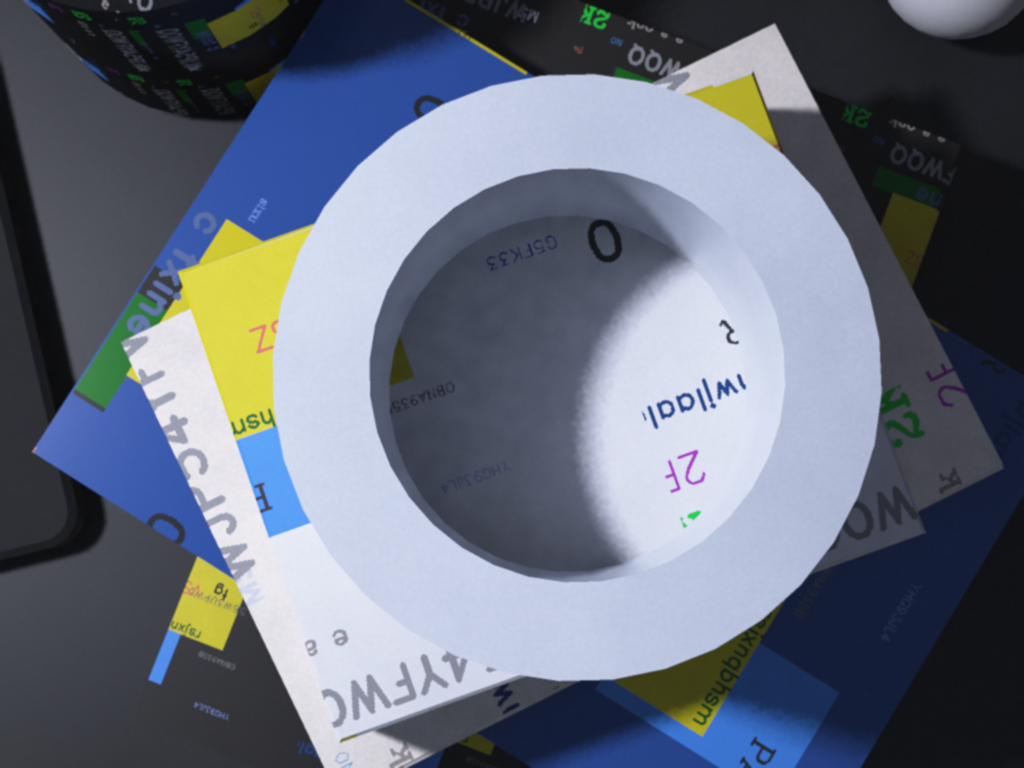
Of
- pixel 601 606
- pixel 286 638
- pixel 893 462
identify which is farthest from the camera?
pixel 286 638

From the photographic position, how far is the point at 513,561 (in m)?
0.337

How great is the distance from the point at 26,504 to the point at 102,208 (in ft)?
0.273

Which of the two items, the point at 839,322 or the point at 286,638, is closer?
the point at 839,322

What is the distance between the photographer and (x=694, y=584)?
0.289 meters

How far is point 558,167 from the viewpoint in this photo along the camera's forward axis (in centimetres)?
29.5

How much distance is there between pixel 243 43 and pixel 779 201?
5.97 inches

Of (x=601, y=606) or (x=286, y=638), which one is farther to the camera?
(x=286, y=638)

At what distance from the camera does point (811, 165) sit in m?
0.377

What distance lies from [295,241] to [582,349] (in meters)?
0.066

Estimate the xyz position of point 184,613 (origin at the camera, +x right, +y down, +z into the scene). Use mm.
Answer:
(-82, 57, 400)

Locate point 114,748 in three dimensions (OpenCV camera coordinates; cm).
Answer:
(-10.6, 9.7, 42.7)

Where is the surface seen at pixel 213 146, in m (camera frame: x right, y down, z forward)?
(-0.082, -0.065, 0.440)

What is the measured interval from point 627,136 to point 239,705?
7.28 inches

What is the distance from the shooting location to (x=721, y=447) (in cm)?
33.9

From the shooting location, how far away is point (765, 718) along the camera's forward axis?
38.1 cm

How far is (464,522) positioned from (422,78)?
0.388 feet

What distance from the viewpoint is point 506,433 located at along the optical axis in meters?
0.339

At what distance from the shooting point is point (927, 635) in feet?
1.255

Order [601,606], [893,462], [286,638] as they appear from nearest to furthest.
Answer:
[601,606] < [893,462] < [286,638]

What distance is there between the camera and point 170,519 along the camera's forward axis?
1.261 feet

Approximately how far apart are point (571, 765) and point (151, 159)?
19.9cm

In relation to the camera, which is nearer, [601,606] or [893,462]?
[601,606]
